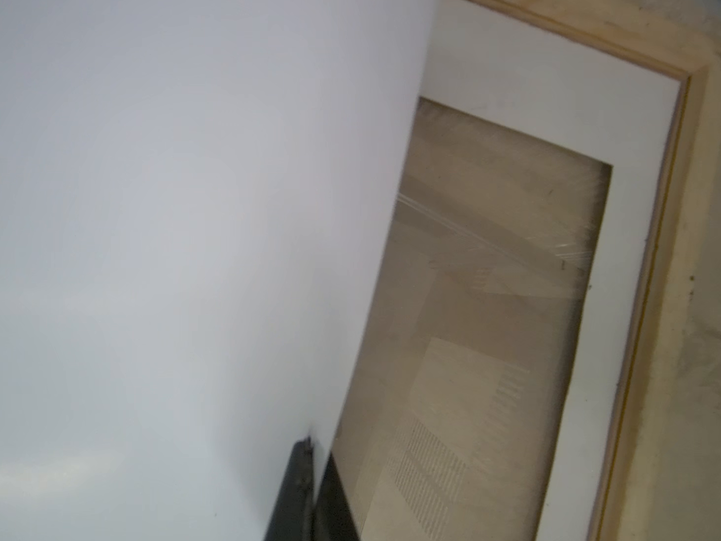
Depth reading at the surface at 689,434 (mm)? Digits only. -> 204
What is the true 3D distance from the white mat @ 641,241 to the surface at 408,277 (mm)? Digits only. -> 126
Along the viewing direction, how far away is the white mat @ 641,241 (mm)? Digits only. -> 198
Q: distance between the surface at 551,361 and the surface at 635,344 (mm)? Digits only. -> 38
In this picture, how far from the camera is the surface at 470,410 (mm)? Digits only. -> 173
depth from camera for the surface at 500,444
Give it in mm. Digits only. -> 176
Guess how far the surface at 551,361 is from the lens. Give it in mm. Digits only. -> 185
